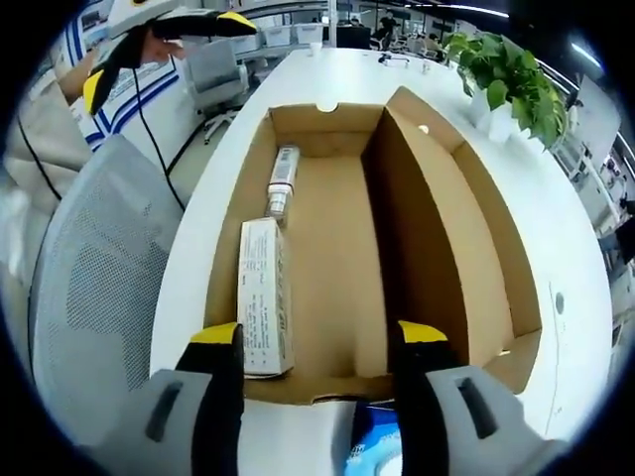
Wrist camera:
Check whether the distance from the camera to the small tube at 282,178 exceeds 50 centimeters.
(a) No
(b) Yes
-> a
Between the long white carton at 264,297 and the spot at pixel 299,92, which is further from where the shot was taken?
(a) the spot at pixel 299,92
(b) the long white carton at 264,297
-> a
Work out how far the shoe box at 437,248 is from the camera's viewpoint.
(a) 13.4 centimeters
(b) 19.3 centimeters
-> a
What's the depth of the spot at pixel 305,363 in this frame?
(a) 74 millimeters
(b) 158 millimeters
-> b
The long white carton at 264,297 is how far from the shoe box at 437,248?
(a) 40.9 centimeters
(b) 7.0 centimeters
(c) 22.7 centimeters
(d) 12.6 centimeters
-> d
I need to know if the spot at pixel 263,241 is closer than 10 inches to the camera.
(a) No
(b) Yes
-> b
